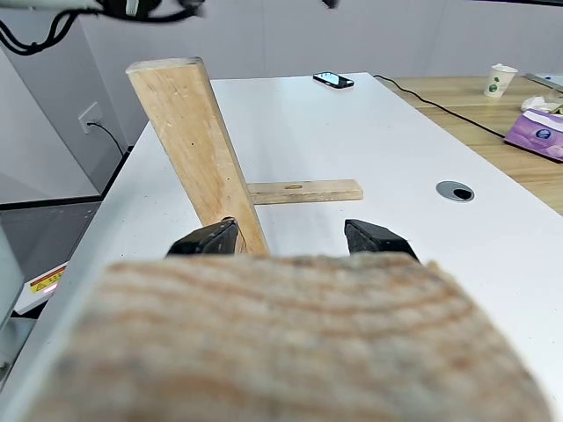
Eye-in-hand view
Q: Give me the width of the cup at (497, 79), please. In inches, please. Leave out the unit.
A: 2.6
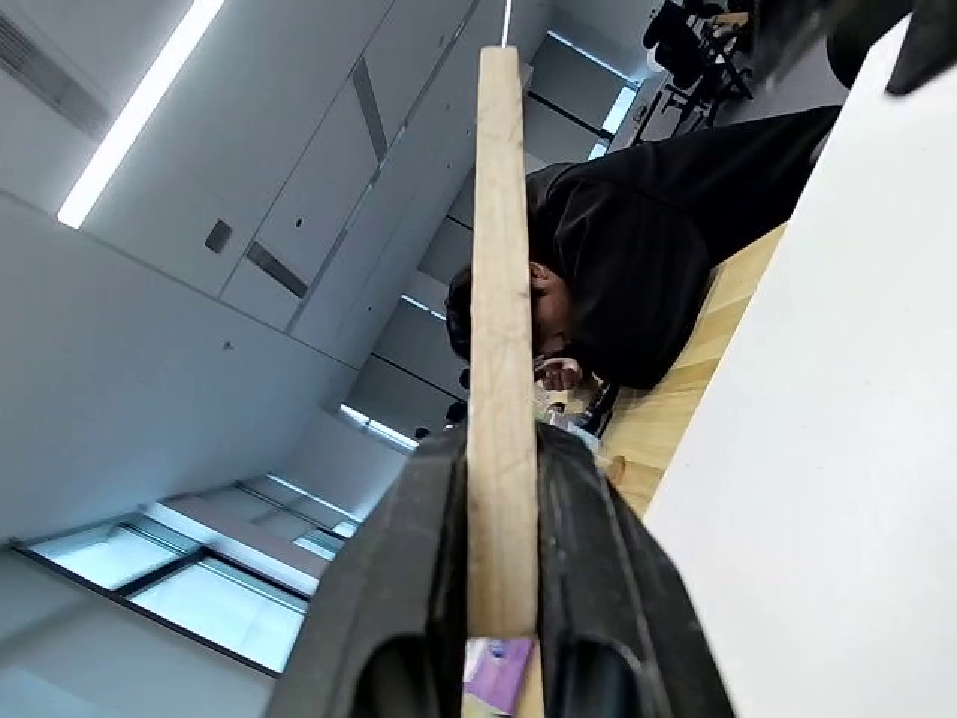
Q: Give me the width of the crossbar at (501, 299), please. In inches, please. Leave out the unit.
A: 0.5
